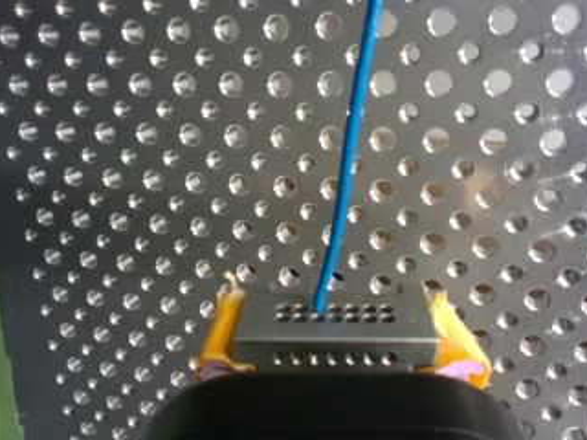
From the viewpoint of this photo, point 55,349 is 29.5 centimeters away.
Point 287,242 sits 23.4 centimeters from the camera.
In this image, the depth of point 228,184 is roughly 23.4 centimeters.
The image puts the perforated table @ 576,184 at a depth of 19.1 centimeters.
When point 17,360 and the connector @ 336,332 are compared by camera distance, the farther is point 17,360.
From where the picture was taken, point 110,384 is about 28.9 centimeters away.
